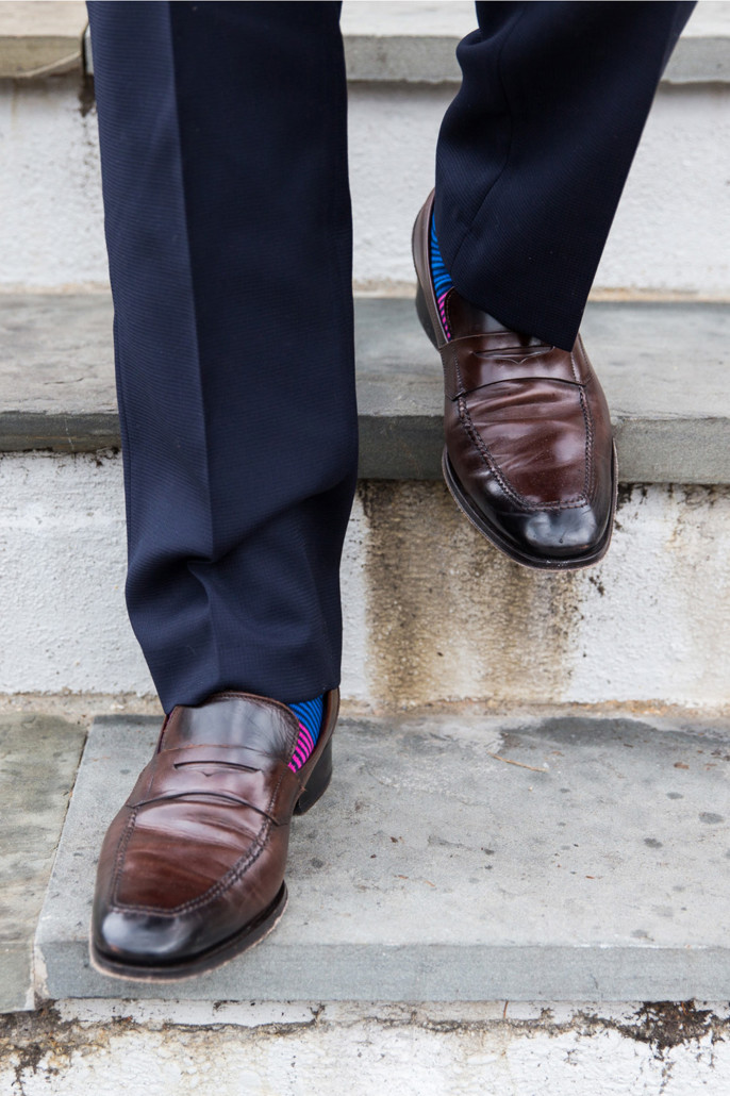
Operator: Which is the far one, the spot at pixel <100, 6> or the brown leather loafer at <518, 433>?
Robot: brown leather loafer at <518, 433>
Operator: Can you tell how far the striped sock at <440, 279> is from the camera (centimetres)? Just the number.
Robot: 98.1
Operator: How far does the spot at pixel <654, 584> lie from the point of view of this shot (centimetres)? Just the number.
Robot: 99.4
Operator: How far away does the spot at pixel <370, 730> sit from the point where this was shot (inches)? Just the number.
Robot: 39.4
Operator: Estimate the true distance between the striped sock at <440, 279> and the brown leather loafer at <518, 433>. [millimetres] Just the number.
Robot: 155
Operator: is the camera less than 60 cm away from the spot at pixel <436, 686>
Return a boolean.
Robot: false
